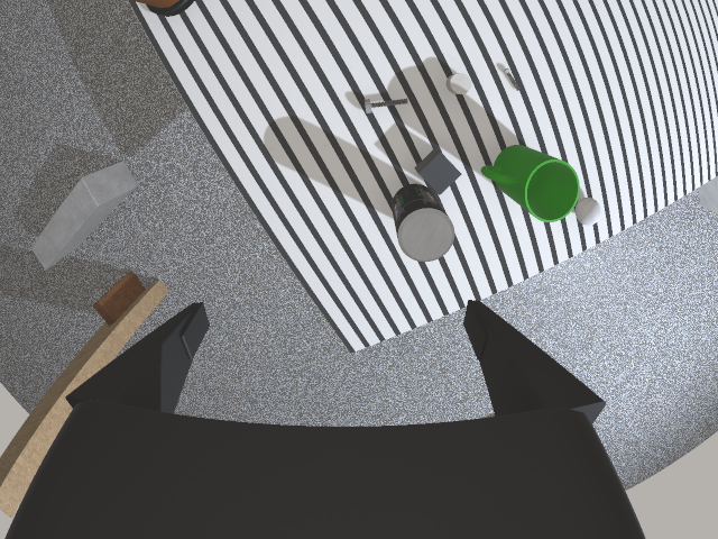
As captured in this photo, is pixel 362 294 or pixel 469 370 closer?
pixel 362 294

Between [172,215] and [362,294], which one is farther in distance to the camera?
[172,215]

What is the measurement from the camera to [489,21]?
0.35 m

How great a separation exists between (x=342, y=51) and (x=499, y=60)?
0.21m

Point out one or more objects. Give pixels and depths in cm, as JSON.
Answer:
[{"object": "bolt", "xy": [383, 103], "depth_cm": 40.8}, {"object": "cube", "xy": [438, 171], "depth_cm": 42.1}, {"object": "ball", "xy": [588, 211], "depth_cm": 43.5}, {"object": "can", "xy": [421, 224], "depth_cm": 37.1}, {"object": "mug", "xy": [544, 185], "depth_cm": 43.1}, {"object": "cap", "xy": [459, 83], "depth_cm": 38.0}]

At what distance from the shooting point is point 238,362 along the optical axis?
1547 mm

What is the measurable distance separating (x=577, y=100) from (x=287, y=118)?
1.400ft

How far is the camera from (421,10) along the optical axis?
355 mm

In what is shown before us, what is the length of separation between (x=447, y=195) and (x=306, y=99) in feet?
0.79

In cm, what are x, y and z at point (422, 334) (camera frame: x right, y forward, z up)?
(27.1, 142.9, -27.6)

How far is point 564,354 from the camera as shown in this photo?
1.49 m

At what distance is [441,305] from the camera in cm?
56.6

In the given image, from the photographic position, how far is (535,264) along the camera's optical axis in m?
0.52

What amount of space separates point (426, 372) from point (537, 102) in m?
1.34

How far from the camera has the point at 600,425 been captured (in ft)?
5.98

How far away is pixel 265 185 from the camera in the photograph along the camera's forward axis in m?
0.48

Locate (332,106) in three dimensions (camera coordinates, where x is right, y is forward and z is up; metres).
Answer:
(-0.035, 0.422, 0.219)

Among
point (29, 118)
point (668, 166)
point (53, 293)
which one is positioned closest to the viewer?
point (668, 166)
